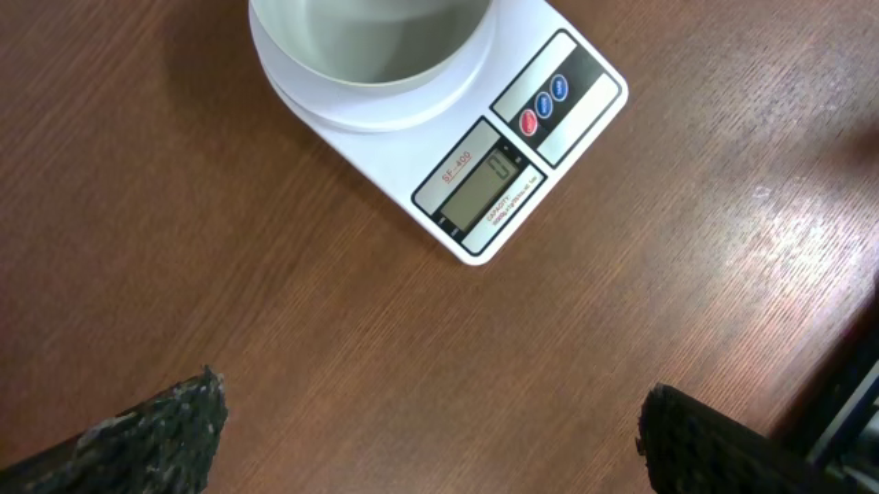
> You're looking through the wrist camera. How would you move to aim straight at the white scale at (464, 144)? (Unit: cm)
Needs 1.5 centimeters right and 0.9 centimeters up to point at the white scale.
> In gripper-forward terms, how far away is the white scale from the tips? (Unit: cm)
19.9 centimeters along the approach axis.
